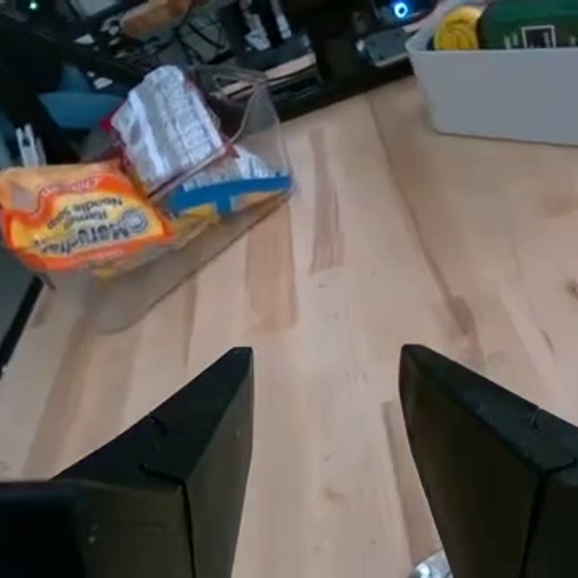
Question: Is the pixel column number of the orange packet at (79, 215) lower than that of the image's centre column?
Answer: Yes.

Question: If the white packet at (167, 118) were moved slightly rightward in the frame, would it get farther from the orange packet at (79, 215) in the image?
Answer: Yes.

Question: If a spotlight crossed the photo starting at the left edge, would it light the white packet at (167, 118) before or after lighting the centre?
Answer: Before.

